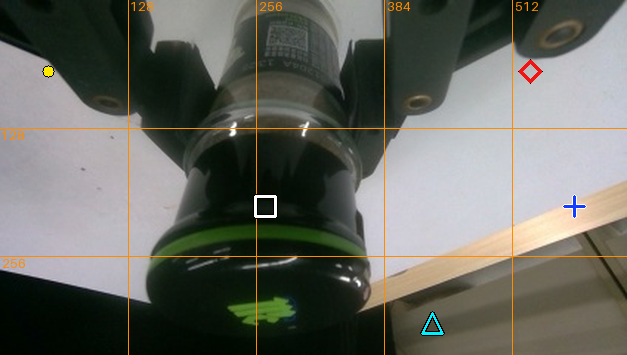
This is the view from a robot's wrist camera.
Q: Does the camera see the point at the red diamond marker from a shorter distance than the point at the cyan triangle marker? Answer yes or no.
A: yes
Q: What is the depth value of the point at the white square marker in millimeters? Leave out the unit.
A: 45
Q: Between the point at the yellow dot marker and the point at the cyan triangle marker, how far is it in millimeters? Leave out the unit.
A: 1609
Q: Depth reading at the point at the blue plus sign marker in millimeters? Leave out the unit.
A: 294
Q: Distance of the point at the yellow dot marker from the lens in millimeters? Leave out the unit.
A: 173
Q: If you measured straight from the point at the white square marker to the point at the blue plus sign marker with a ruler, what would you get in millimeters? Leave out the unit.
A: 352
